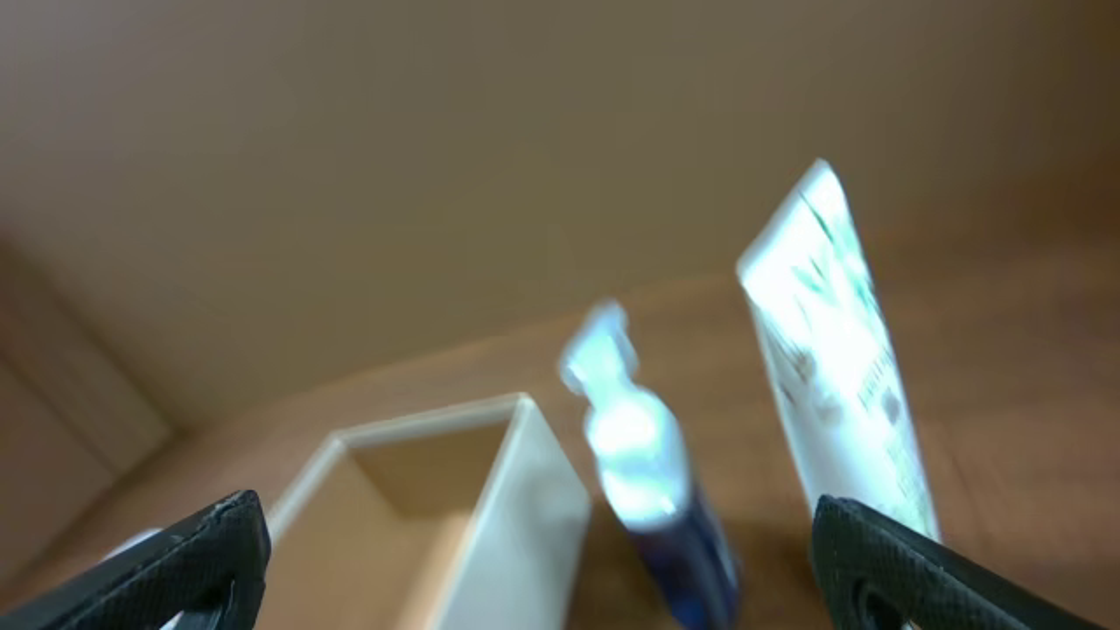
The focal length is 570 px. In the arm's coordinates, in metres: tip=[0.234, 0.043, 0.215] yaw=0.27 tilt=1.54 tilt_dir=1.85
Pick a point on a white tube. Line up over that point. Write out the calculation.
White tube: at (802, 265)
Where the gripper would land: below the picture
Error right in the picture ≈ 0.076 m
Error up in the picture ≈ 0.100 m
Picture right, in the arm's axes = (cos(yaw), sin(yaw)) = (cos(0.27), sin(0.27)) = (0.964, 0.267)
Picture up, in the arm's axes = (-sin(yaw), cos(yaw)) = (-0.267, 0.964)
Move = error right × picture right + error up × picture up = 0.076 × (0.964, 0.267) + 0.100 × (-0.267, 0.964) = (0.047, 0.117) m
Goal = tip + move = (0.234, 0.043) + (0.047, 0.117) = (0.281, 0.160) m
Length of the move = √(0.047² + 0.117²) = 0.126 m
Lined up before the move (within 0.02 m)? 0.126 ≥ 0.02, so no
